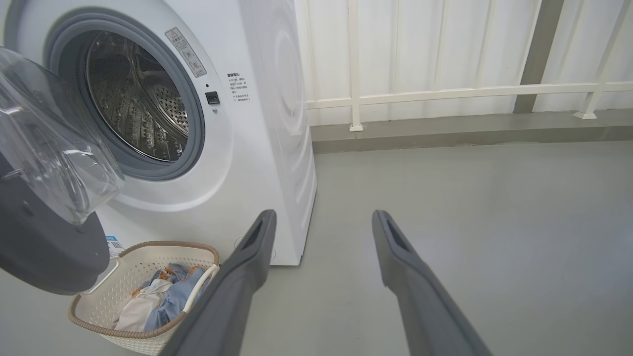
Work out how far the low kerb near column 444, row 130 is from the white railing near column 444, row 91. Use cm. around 18.1 centimeters
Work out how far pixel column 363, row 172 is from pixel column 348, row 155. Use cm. around 18.2 centimeters
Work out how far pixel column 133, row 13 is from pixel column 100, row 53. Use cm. around 24.4 centimeters
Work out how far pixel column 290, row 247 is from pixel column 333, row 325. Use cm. around 19.0 centimeters
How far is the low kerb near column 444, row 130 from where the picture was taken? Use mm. around 1181 millimeters
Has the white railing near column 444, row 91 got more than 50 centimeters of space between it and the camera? yes
